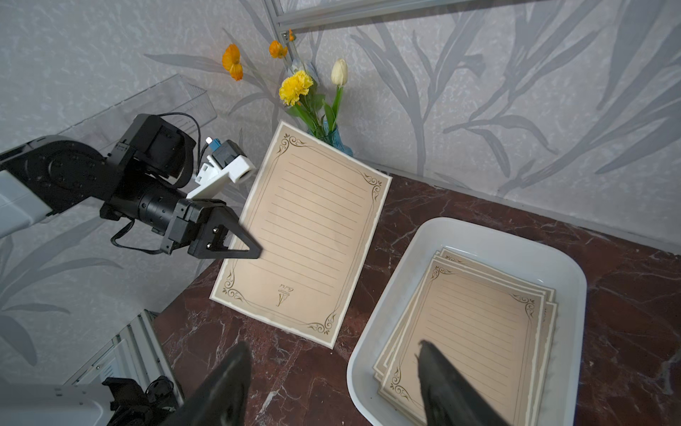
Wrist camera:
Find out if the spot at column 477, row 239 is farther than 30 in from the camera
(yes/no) no
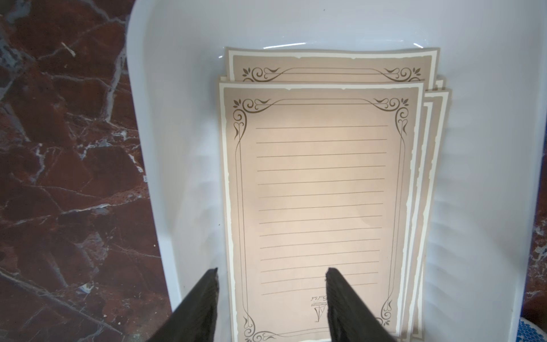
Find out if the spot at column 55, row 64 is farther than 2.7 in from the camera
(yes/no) yes
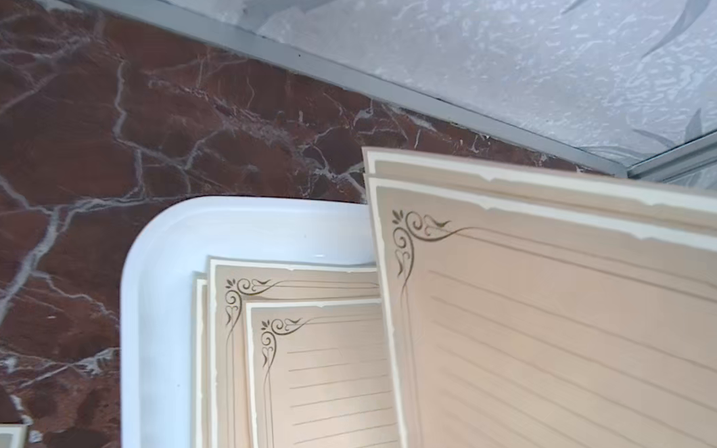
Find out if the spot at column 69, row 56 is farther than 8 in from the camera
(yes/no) yes
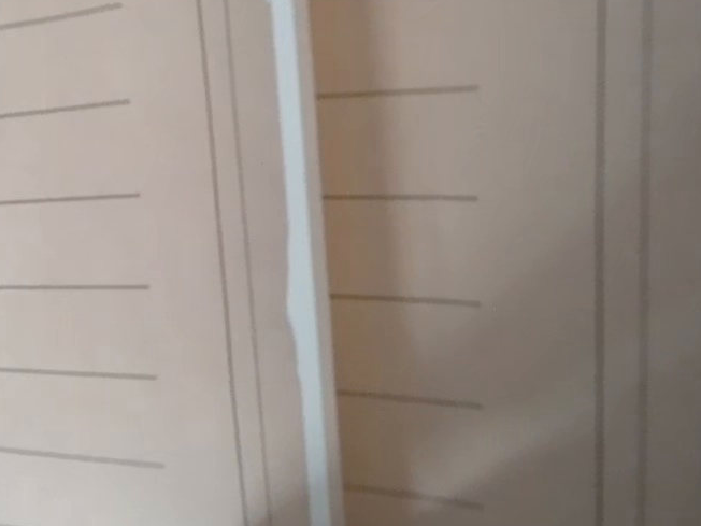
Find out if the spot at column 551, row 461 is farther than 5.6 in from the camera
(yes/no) no
